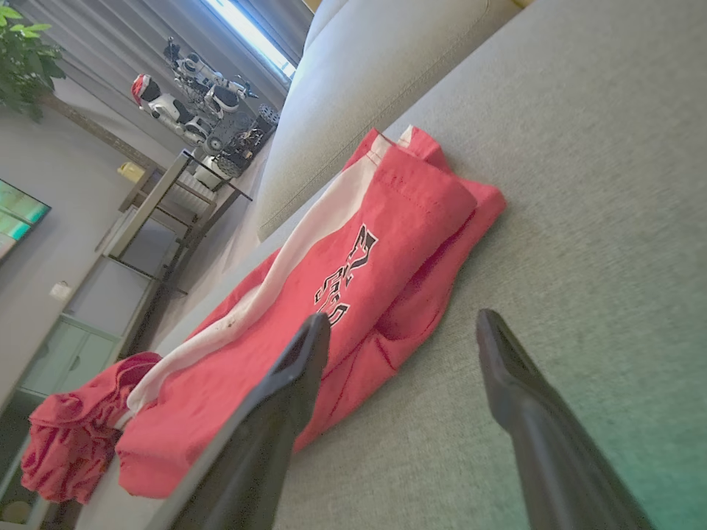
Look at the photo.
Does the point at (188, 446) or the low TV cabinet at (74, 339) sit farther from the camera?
The low TV cabinet at (74, 339)
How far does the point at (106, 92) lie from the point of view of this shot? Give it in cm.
366.1 cm
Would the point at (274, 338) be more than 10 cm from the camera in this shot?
Yes
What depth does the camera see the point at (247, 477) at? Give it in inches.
2.4 in
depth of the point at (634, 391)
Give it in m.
0.095 m
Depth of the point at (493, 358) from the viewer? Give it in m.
0.084 m
